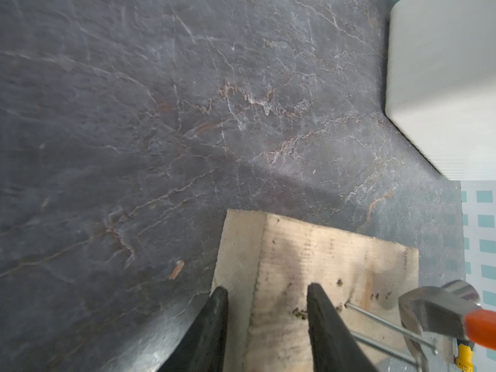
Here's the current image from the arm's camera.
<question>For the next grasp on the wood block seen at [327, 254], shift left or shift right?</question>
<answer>Right.</answer>
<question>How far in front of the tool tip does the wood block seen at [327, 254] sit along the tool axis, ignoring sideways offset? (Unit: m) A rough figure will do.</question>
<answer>About 0.03 m.</answer>
